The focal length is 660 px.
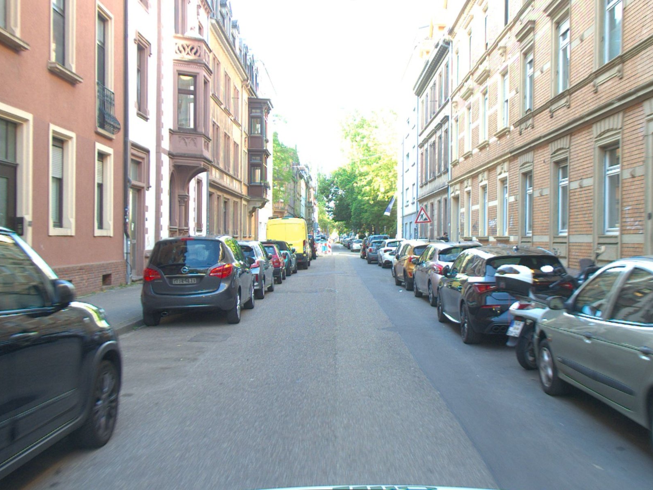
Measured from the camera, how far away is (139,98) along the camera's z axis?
21.5m

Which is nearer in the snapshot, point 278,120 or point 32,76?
point 32,76

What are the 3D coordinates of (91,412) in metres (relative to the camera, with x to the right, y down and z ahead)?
(-1.61, 1.10, 4.59)

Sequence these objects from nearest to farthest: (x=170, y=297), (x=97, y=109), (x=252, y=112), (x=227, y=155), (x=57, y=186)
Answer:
(x=170, y=297) → (x=57, y=186) → (x=97, y=109) → (x=227, y=155) → (x=252, y=112)

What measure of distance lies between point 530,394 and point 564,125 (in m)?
11.3

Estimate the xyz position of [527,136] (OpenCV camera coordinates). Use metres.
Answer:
(6.30, -3.23, 20.47)

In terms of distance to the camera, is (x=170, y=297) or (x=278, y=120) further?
(x=278, y=120)

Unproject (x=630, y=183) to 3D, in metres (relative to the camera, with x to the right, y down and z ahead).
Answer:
(6.23, -1.20, 13.30)

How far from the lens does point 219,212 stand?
3534cm

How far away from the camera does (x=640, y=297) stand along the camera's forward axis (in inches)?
196

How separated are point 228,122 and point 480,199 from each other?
16663mm

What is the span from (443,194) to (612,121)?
877 inches

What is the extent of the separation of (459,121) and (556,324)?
26.0m

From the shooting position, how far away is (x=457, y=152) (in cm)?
3296

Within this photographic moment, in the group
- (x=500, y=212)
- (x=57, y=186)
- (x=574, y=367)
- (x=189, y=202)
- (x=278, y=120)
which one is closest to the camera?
(x=574, y=367)

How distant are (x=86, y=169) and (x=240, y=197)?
25.5 meters

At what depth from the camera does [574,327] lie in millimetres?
6100

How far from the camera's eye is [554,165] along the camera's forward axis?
1794 centimetres

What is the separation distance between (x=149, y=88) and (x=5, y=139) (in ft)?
29.6

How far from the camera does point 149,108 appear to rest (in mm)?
21791

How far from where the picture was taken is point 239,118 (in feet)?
137

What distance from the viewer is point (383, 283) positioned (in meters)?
23.6

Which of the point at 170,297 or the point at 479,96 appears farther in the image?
the point at 479,96
